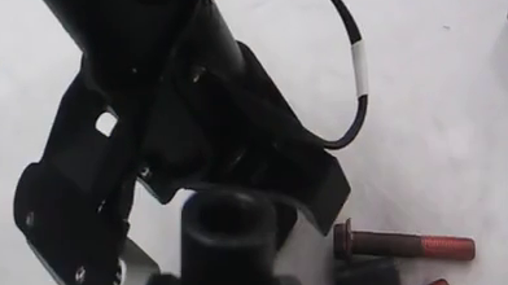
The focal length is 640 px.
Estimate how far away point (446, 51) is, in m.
0.370
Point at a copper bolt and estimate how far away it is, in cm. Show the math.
Pixel: (350, 241)
Opposite edges: (334, 239), (472, 239)
Apparent size = 472 - 334 = 138 px
Actual size ≈ 6.6 cm
Depth = focal length * actual size / apparent size = 640 * 6.6 / 138 = 30.6 cm
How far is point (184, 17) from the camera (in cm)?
23.5
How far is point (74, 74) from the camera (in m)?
0.431
